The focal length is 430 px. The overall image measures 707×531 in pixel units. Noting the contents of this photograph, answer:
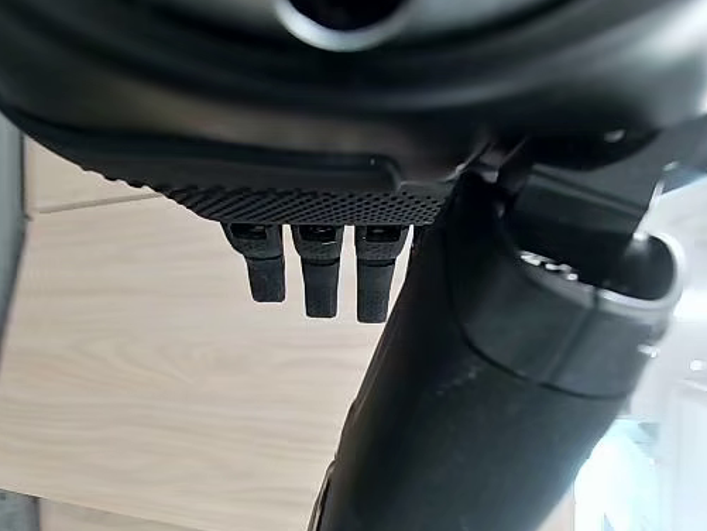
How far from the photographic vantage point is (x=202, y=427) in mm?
584

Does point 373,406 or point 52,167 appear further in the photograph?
point 52,167

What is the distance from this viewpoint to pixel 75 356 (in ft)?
2.23

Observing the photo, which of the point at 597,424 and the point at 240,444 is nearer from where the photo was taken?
the point at 597,424

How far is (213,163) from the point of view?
0.06m

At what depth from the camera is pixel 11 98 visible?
5.6cm

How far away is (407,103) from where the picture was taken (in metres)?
0.05

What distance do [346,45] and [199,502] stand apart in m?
0.68

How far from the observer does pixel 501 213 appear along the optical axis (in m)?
0.06

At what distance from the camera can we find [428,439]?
0.07 meters

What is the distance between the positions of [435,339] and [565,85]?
3.7 centimetres

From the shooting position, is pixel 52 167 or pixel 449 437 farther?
pixel 52 167

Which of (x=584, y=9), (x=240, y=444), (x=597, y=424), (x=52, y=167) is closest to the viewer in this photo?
(x=584, y=9)

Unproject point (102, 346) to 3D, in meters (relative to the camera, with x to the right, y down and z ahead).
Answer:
(-0.390, 0.126, 0.657)

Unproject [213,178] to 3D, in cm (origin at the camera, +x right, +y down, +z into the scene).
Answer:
(-2.2, -1.4, 6.8)

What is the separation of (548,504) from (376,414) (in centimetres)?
3.3

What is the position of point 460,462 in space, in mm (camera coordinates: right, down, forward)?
(18, 33, 69)

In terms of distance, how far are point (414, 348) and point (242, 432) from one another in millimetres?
561

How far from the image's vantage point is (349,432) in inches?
3.41

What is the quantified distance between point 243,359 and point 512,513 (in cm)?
53.7

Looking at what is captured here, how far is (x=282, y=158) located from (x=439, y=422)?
47mm

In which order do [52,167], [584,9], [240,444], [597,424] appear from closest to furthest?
1. [584,9]
2. [597,424]
3. [240,444]
4. [52,167]

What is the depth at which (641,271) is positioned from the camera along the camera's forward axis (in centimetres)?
6.2
